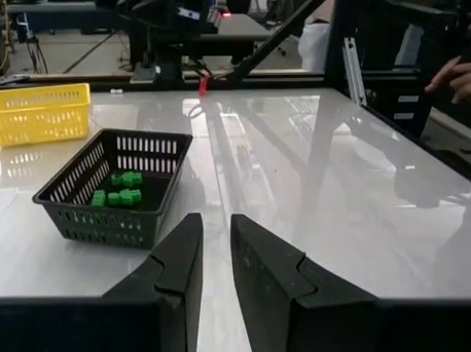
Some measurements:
<question>Teleop here, how wide is the black basket so I can set the jaws, in cm? Digits only.</question>
<answer>11.3</answer>
<question>Based on this photo, what's the distance between the Halloween decoration seen at (127, 198) and the black basket seen at (92, 224), in cm? Digits only.</question>
<answer>7.0</answer>
<question>Which object lies further away from the lens, the Halloween decoration or the black basket?</question>
<answer>Halloween decoration</answer>
